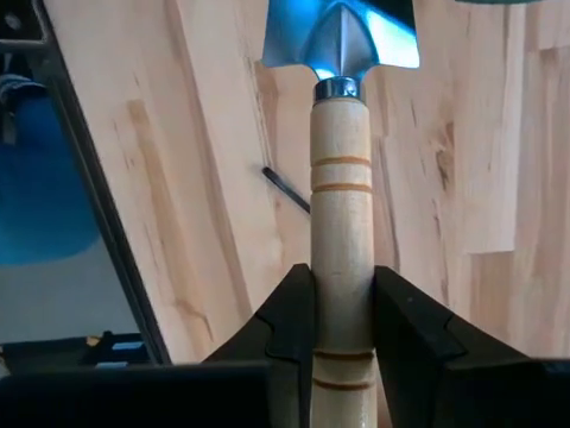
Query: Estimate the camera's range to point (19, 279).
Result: 1.511 m or so.
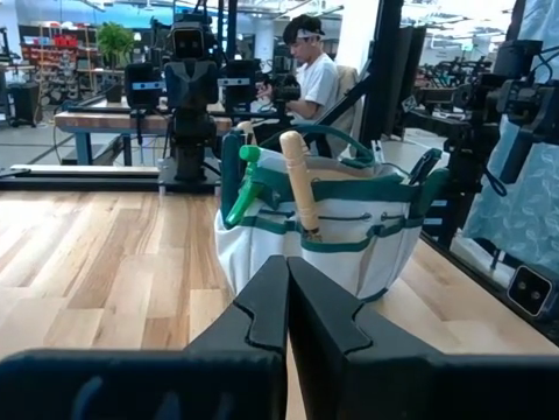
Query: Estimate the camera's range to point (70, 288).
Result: 0.414 m or so.
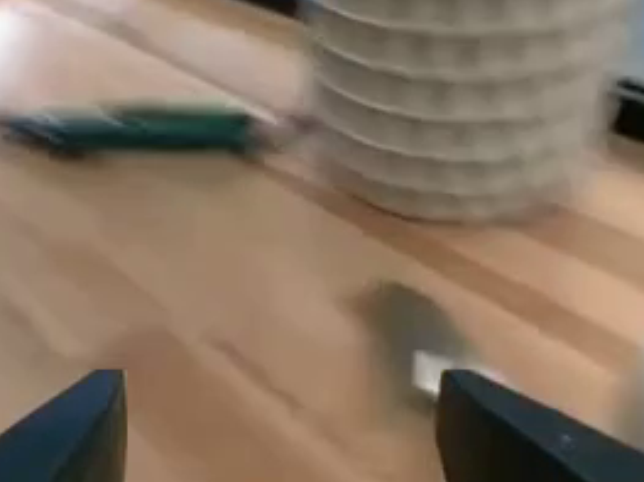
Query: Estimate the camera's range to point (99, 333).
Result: 0.314 m or so.
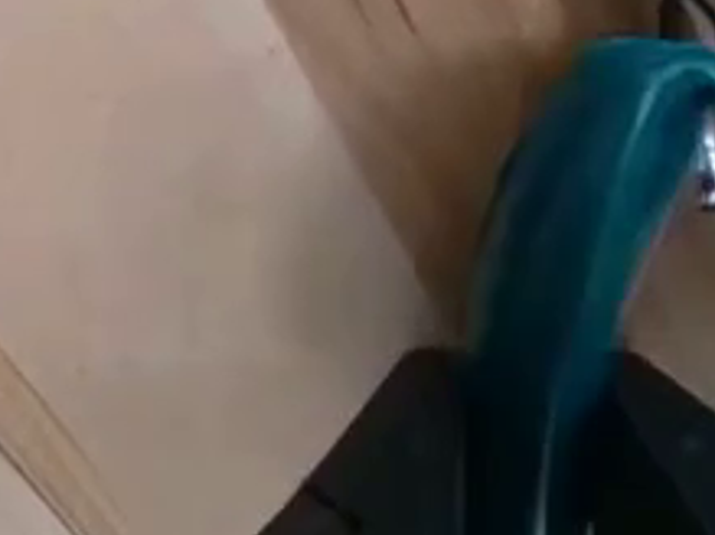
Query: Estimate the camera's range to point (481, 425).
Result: 0.094 m or so.
